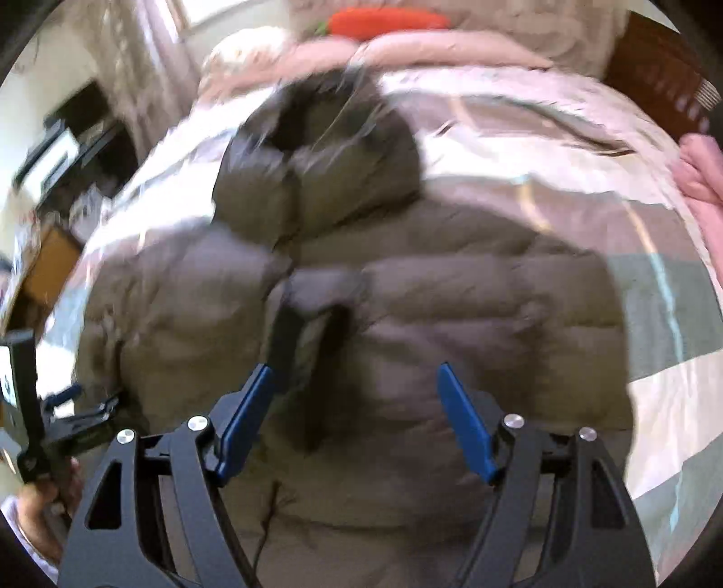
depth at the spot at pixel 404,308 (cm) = 19
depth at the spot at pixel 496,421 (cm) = 7
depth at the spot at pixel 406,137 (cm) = 30
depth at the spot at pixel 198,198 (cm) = 42
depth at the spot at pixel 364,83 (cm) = 28
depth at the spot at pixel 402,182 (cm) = 29
